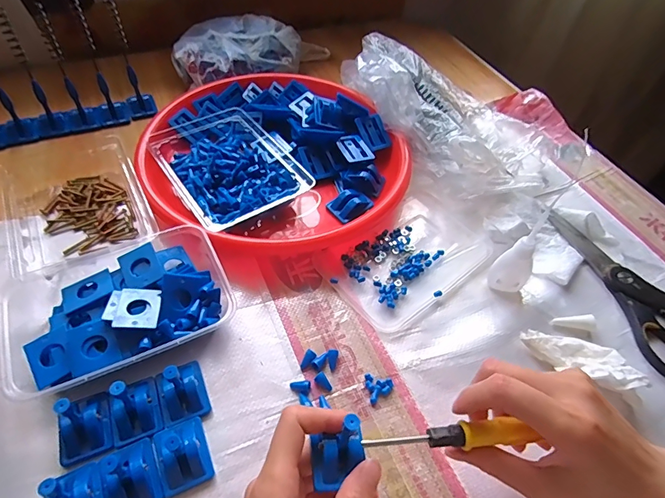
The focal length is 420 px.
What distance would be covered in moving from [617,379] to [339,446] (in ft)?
0.737

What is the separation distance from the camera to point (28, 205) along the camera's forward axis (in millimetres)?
440

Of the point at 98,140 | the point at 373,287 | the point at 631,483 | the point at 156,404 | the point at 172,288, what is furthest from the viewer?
the point at 98,140

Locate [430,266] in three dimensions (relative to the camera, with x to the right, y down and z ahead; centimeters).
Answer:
(9.9, 1.8, 42.1)

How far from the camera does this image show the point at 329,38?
0.766 meters

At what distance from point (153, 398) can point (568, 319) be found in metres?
0.364

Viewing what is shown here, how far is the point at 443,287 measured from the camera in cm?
40.7

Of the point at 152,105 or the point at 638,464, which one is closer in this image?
the point at 638,464

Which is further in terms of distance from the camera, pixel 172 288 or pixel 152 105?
pixel 152 105

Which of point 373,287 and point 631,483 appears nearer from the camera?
point 631,483

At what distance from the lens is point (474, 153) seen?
456 millimetres

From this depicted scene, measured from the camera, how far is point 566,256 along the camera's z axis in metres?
0.429

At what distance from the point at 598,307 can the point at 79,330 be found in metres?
0.462

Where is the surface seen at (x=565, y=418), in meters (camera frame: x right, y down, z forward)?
(0.127, 0.093, 0.227)

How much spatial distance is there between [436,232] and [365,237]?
0.082 meters

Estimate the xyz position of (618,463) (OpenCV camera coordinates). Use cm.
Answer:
(15.6, 11.7, 22.8)

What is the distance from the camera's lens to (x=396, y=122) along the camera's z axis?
480mm

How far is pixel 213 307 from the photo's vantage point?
0.353 metres

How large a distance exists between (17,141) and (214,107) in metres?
0.240

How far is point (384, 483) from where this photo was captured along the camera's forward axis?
29.5cm

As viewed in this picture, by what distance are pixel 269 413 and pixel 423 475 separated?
12.2 centimetres

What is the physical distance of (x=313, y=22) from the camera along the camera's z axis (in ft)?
2.459

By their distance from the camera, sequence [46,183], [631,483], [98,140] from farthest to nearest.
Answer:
[98,140] → [46,183] → [631,483]
